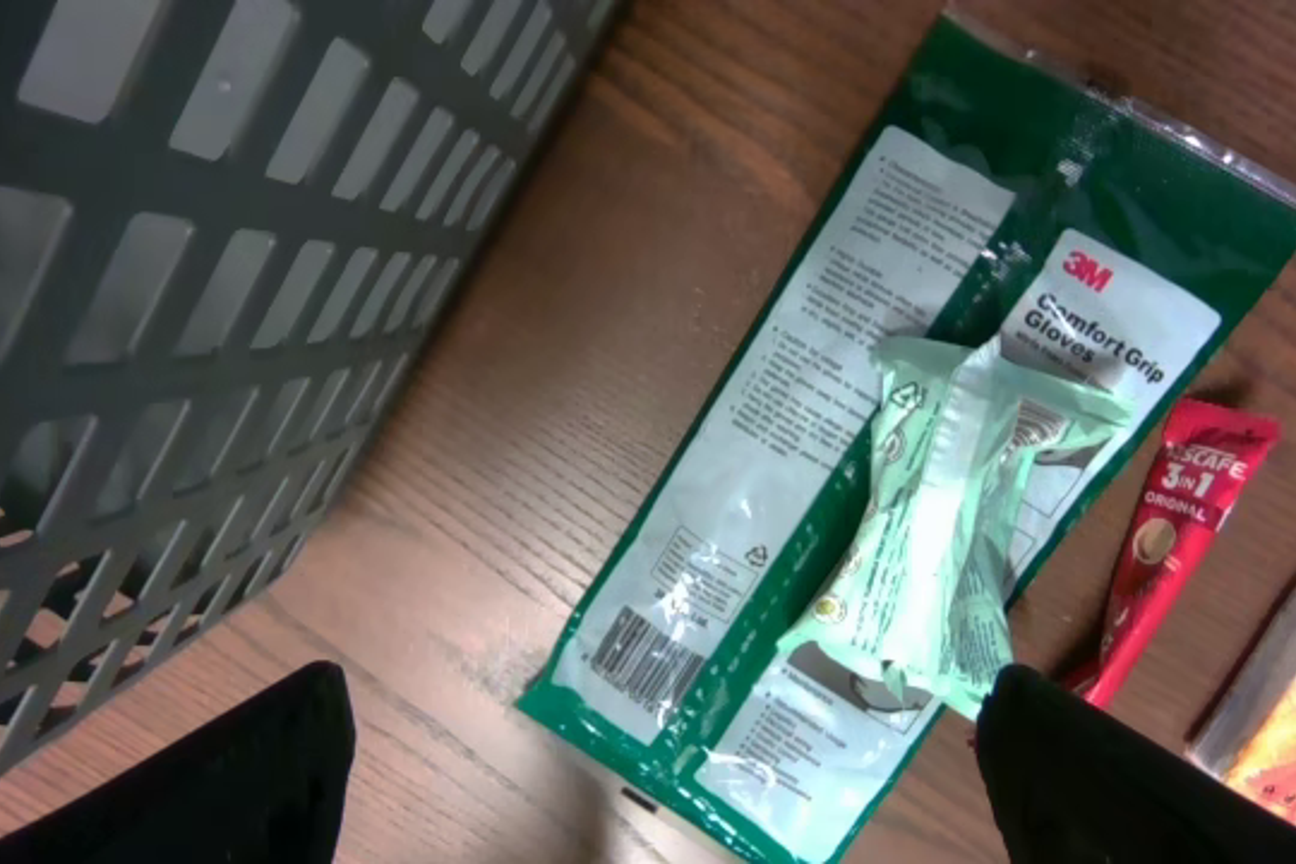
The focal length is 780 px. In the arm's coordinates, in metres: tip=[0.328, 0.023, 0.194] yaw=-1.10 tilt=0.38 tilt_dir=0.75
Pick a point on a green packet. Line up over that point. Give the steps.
Green packet: pixel (1040, 217)
Going straight down, the gripper lands at: (712, 478)
Gap right in the picture ≈ 0.110 m
Gap up in the picture ≈ 0.092 m
Picture right, in the arm's axes = (cos(yaw), sin(yaw)) = (cos(-1.10), sin(-1.10)) = (0.454, -0.891)
Picture up, in the arm's axes = (-sin(yaw), cos(yaw)) = (0.891, 0.454)
Move = gap right × picture right + gap up × picture up = 0.110 × (0.454, -0.891) + 0.092 × (0.891, 0.454) = (0.132, -0.056) m
Goal = tip + move = (0.328, 0.023) + (0.132, -0.056) = (0.460, -0.033) m
Length of the move = √(0.132² + (-0.056)²) = 0.143 m
Already lined up (within 0.02 m)? 0.143 ≥ 0.02, so no
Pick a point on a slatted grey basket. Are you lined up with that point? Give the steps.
Slatted grey basket: pixel (202, 176)
Going straight down, the gripper lands at: (712, 478)
Gap right in the picture ≈ -0.069 m
Gap up in the picture ≈ 0.069 m
Picture right, in the arm's axes = (cos(yaw), sin(yaw)) = (cos(-1.10), sin(-1.10)) = (0.454, -0.891)
Picture up, in the arm's axes = (-sin(yaw), cos(yaw)) = (0.891, 0.454)
Move = gap right × picture right + gap up × picture up = -0.069 × (0.454, -0.891) + 0.069 × (0.891, 0.454) = (0.030, 0.093) m
Goal = tip + move = (0.328, 0.023) + (0.030, 0.093) = (0.358, 0.116) m
Length of the move = √(0.030² + 0.093²) = 0.098 m
Lined up (within 0.02 m)? 0.098 ≥ 0.02, so no
